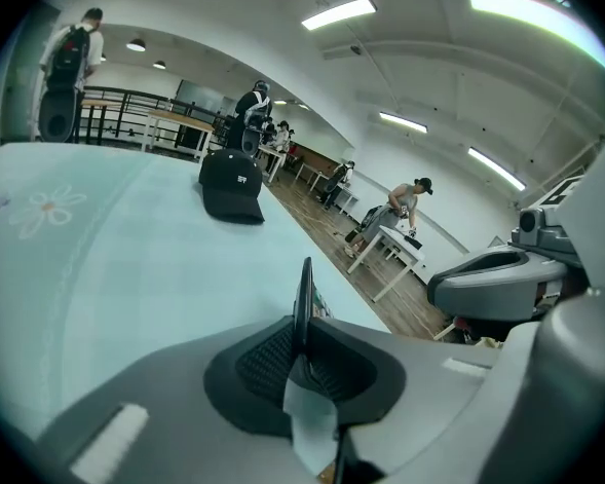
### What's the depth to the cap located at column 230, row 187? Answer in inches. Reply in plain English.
The cap located at column 230, row 187 lies at roughly 13.7in from the camera.

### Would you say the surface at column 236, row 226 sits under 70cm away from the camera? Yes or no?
Yes

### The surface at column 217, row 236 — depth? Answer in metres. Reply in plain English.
In this image, the depth of the surface at column 217, row 236 is roughly 0.265m.

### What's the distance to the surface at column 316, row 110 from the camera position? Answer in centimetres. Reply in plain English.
From where the picture was taken, the surface at column 316, row 110 is about 324.0cm away.

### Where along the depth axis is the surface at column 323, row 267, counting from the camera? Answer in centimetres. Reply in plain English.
The camera sees the surface at column 323, row 267 at a depth of 36.9cm.

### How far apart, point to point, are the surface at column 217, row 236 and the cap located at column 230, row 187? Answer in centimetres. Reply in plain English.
The vector from the surface at column 217, row 236 to the cap located at column 230, row 187 has a length of 15.2cm.

